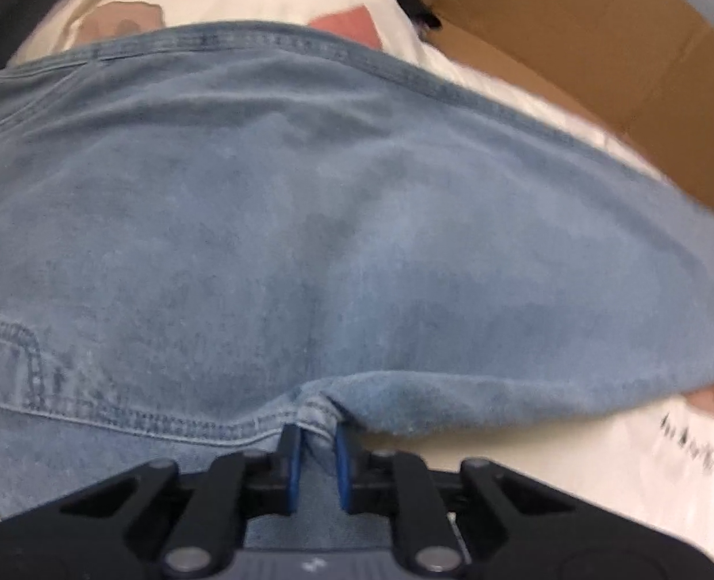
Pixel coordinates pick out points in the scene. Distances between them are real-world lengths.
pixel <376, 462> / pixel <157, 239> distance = 0.135 m.
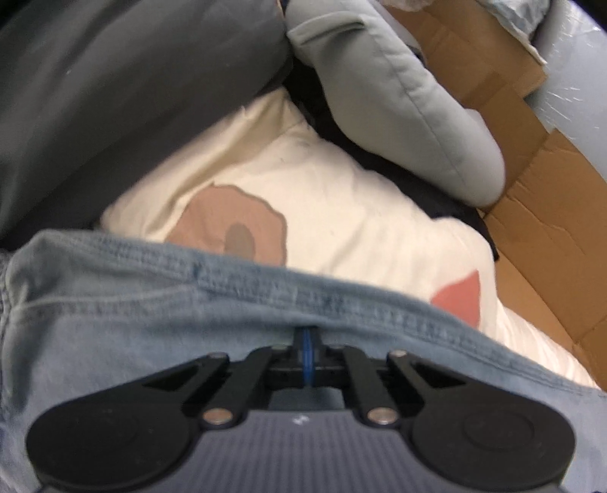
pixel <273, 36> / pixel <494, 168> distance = 0.180 m.
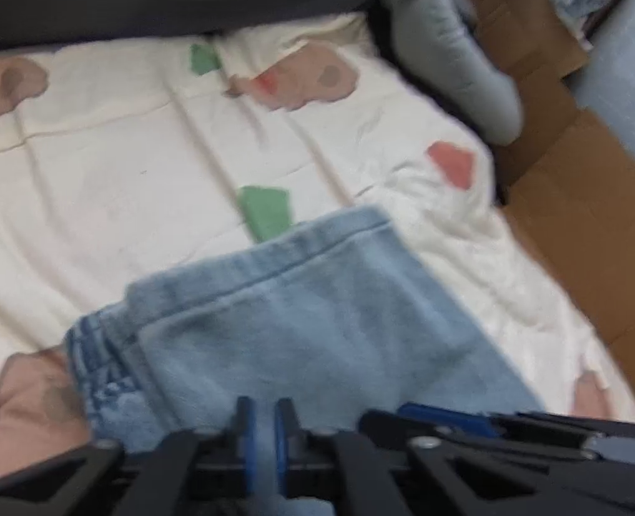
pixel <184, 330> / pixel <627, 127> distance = 0.762 m.
